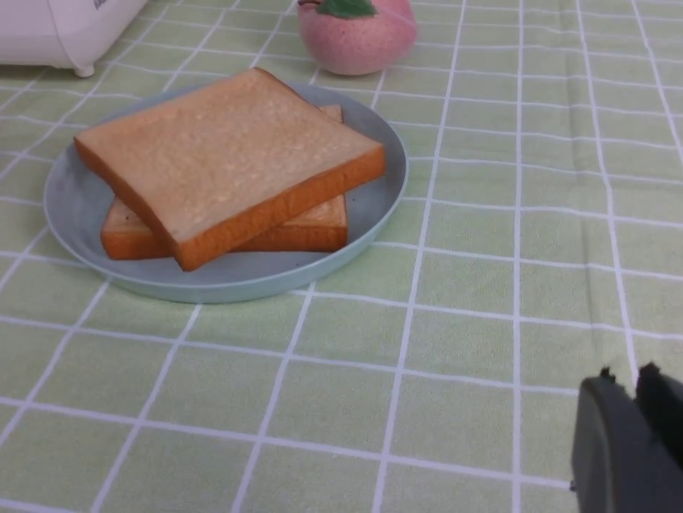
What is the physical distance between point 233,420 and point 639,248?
0.210 meters

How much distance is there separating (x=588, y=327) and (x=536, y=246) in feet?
0.180

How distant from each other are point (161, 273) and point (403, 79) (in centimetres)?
23.2

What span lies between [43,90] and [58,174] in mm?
143

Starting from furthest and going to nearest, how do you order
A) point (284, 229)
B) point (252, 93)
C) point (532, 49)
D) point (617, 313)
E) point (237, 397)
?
1. point (532, 49)
2. point (252, 93)
3. point (284, 229)
4. point (617, 313)
5. point (237, 397)

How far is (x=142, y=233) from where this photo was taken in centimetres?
31.1

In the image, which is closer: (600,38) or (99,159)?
(99,159)

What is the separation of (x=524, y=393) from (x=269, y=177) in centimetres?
15.2

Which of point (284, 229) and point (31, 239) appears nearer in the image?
point (284, 229)

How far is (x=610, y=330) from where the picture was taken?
275mm

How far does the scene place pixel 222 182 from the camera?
1.013 feet

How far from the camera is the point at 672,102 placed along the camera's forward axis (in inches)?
16.32

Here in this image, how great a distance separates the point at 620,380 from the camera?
25.6 cm

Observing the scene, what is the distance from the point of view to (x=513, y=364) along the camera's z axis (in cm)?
26.4

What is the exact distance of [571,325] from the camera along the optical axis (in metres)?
0.278

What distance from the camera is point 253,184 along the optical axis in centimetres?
30.6

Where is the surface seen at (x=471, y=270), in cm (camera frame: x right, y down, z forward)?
(6.2, 0.7, 30.7)

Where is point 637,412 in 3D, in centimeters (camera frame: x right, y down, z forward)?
(4.3, 2.3, 9.2)

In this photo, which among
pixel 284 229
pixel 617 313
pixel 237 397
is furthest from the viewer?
pixel 284 229

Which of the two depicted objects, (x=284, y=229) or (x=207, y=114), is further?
(x=207, y=114)

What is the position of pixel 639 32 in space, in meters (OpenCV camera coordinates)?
(0.230, -0.173, 0.494)

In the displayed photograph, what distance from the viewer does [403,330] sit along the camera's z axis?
0.281 m

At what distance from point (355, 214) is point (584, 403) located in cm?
24.2
